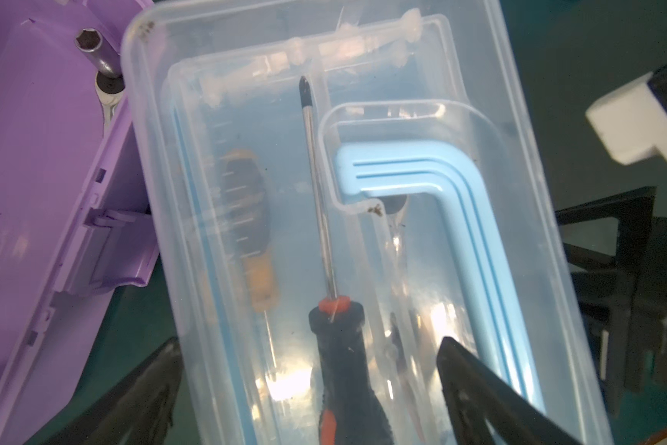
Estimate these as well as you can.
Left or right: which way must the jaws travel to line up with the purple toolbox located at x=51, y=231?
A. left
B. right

A

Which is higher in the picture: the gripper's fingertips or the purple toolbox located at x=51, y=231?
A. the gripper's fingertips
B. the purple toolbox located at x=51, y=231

B

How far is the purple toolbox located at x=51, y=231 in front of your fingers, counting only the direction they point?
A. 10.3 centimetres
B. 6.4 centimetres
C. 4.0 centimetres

A

